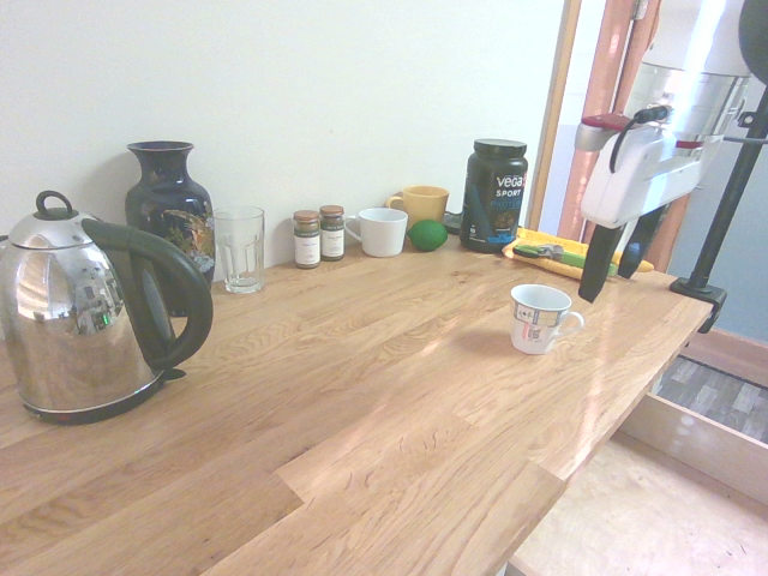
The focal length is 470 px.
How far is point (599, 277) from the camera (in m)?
0.48
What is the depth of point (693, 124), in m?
0.40
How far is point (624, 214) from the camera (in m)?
0.41
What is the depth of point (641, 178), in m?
0.40
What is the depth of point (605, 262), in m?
0.47
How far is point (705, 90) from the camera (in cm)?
38.1
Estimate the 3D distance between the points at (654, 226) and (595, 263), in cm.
9.8
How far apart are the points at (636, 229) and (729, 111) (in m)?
0.16
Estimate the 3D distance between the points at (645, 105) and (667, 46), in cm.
4.6
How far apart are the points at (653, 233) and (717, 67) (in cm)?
18.7
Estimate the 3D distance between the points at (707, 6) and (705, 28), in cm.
1.5
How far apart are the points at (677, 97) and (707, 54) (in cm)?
3.5
